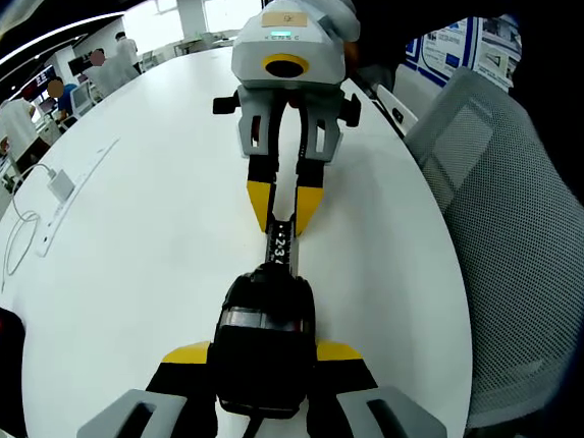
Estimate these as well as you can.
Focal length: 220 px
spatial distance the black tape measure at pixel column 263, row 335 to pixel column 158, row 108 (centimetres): 57.7
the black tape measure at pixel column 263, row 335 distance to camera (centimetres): 7.6
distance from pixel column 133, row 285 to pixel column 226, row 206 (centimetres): 12.9
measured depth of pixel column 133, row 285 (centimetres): 16.2
